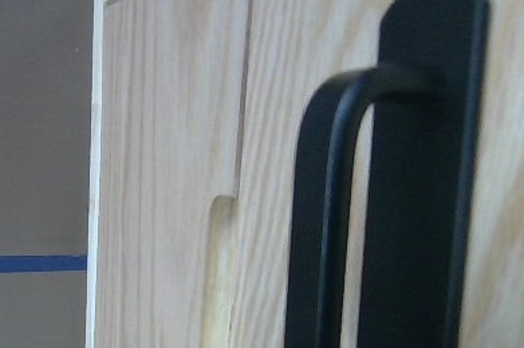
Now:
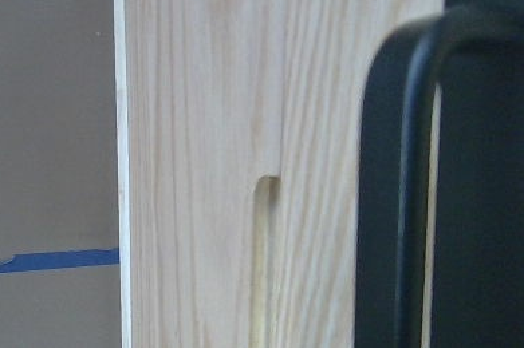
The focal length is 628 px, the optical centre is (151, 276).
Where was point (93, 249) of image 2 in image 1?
[61, 255]
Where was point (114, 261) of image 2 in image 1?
[81, 268]
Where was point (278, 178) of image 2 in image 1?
[234, 199]
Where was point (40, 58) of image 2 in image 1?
[20, 70]
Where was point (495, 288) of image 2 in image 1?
[403, 310]
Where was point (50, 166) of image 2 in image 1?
[23, 174]
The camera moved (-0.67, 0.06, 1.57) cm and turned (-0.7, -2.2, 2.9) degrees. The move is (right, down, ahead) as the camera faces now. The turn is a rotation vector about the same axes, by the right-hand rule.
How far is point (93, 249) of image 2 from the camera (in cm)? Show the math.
Same point in image 1: (61, 255)
Lens distortion: small
With the camera's turn undone = (61, 255) rotated by (0.7, 2.2, -2.9) degrees = (84, 251)
Parallax in x = 84 - 93 = -9 px, too small to triangulate
Estimated depth ~ 36.0 cm
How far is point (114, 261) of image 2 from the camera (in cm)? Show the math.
Same point in image 1: (81, 268)
Lens distortion: small
With the camera's turn undone = (81, 268) rotated by (0.7, 2.2, -2.9) degrees = (105, 263)
Parallax in x = 105 - 114 = -9 px, too small to triangulate
Estimated depth ~ 36.7 cm
